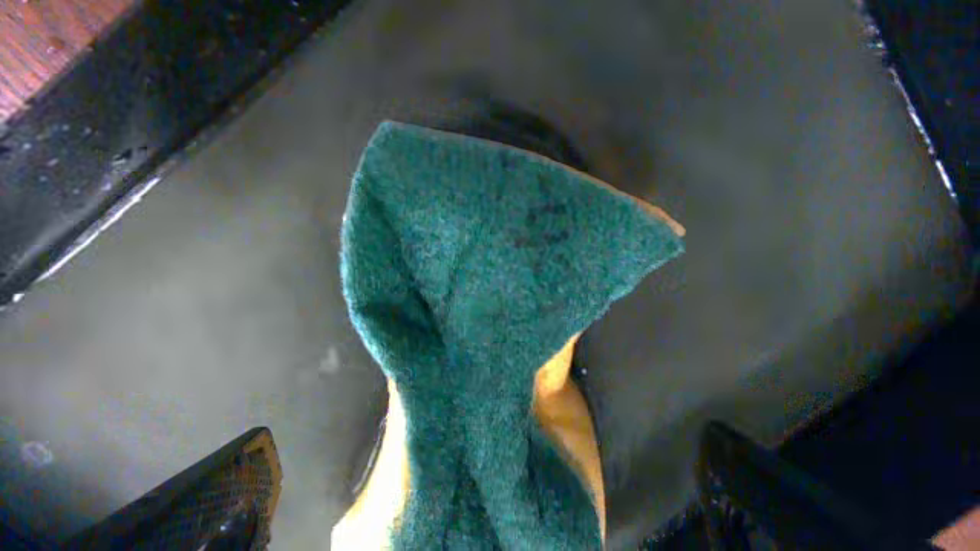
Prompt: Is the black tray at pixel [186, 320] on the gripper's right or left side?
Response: My answer: left.

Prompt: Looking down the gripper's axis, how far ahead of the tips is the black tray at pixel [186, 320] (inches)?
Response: Approximately 1.5in.

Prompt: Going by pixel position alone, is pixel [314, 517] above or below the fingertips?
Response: Pixel [314, 517] appears below the fingertips in the picture.

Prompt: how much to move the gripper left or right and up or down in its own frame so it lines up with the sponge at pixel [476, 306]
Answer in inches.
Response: Shift 0.1in left and 0.8in up.

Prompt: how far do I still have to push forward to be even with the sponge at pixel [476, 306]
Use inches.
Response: 0.8in along the approach axis.

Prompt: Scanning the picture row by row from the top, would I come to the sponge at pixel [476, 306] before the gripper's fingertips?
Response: Yes.

